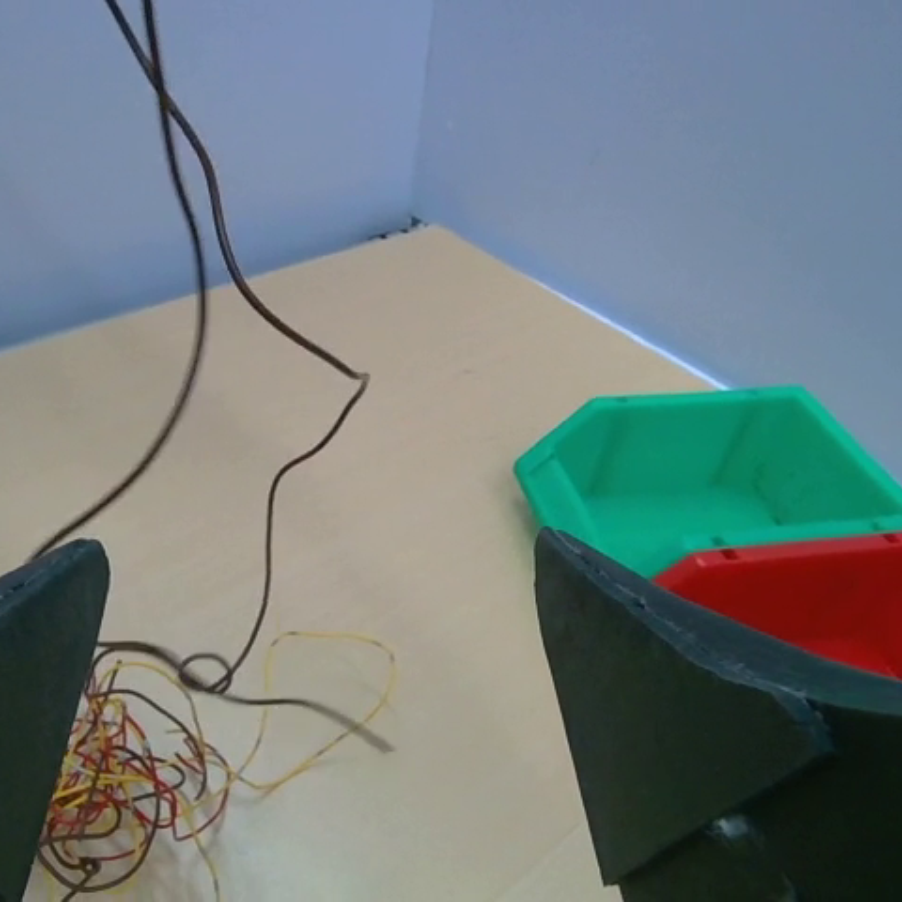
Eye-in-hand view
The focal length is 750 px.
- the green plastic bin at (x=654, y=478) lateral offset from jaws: 0.208 meters right
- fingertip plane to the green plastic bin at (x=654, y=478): 0.215 meters
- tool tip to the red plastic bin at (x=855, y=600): 0.368 meters
